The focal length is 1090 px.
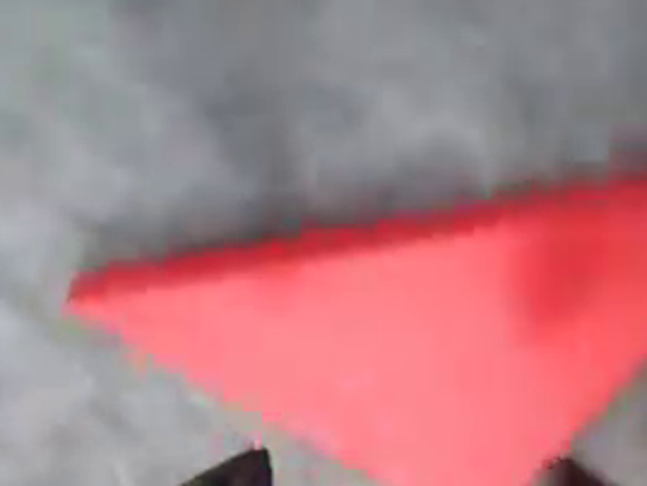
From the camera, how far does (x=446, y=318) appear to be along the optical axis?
14.7 cm

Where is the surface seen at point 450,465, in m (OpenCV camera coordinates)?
(0.019, 0.032, 0.157)

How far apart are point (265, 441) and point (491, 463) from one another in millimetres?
34

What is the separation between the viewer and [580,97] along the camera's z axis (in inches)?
5.41

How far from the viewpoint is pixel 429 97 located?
139 millimetres

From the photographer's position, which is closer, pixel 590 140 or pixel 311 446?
pixel 590 140

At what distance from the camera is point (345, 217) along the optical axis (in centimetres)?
14.7

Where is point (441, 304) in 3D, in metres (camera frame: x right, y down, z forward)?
(0.016, 0.008, 0.146)

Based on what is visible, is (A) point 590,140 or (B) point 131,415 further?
(B) point 131,415

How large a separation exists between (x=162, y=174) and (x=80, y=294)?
0.83 inches

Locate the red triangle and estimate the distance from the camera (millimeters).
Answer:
(458, 330), 147 millimeters

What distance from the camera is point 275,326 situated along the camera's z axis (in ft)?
0.491

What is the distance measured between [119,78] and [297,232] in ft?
0.101

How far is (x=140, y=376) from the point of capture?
0.525 ft

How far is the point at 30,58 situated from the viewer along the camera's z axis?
14.2 centimetres

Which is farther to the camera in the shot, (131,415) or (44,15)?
(131,415)

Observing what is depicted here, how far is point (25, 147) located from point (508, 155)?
0.064m

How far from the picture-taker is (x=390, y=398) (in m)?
0.153
